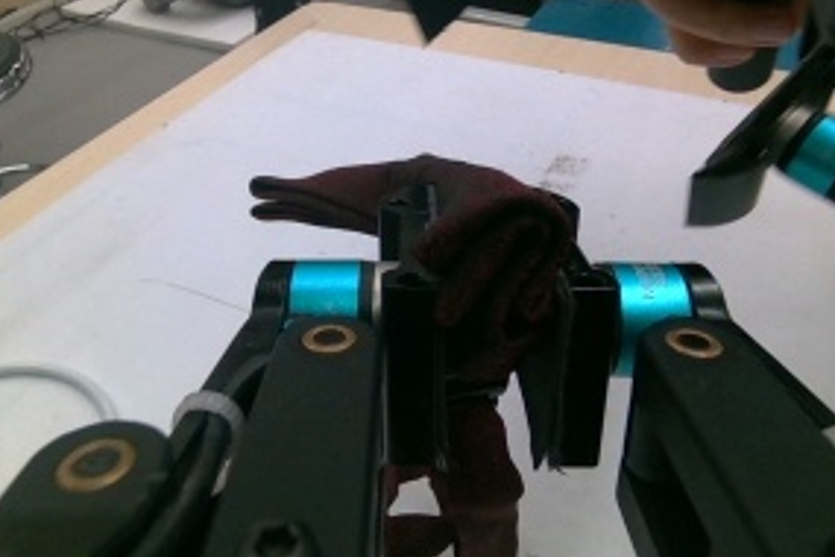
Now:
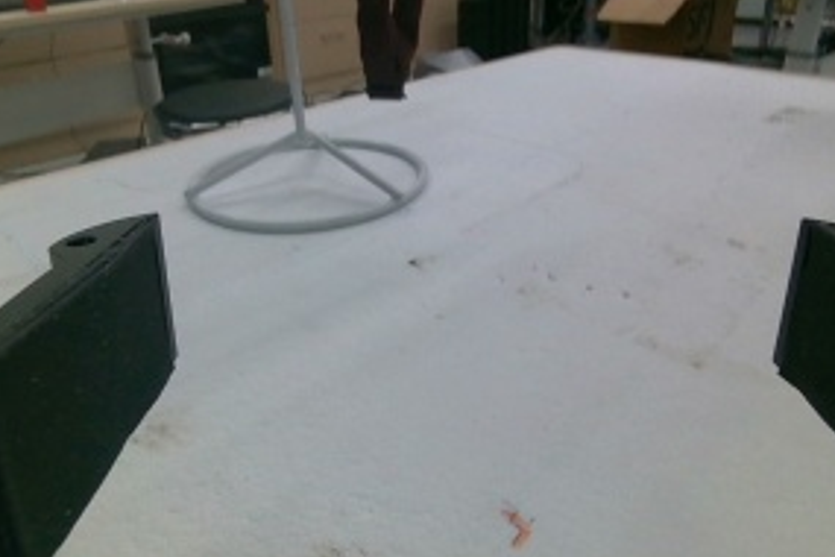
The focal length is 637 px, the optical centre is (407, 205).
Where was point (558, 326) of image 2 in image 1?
out of view
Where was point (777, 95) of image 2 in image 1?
[550, 123]
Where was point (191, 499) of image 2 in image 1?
out of view
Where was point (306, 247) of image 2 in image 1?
out of view
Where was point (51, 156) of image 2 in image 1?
out of view
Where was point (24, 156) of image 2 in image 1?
out of view
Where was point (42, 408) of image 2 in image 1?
on the gripper
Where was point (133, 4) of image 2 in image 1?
out of view
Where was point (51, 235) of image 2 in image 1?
out of view
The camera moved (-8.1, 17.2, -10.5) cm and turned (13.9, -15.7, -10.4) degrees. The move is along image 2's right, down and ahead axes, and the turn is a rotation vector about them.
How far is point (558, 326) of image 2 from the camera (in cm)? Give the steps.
In image 1: out of view, so can't triangulate
Estimated depth ~ 23.3 cm
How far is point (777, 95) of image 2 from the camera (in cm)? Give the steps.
In image 1: (550, 123)
Lens distortion: small
Corrected for the turn = (550, 123) rotated by (-13.9, 15.7, 10.4) degrees = (751, 326)
Parallax in y = 326 - 95 = 231 px
Pixels from centre = 326 - 205 = 121 px
Depth = (focal length * move down - pixels from centre * move ahead) / parallax = (637 * 17.2 - 121 * (-10.5)) / 231 = (10956.4 - (-1270.5)) / 231 = 12226.9 / 231 = 52.9 cm
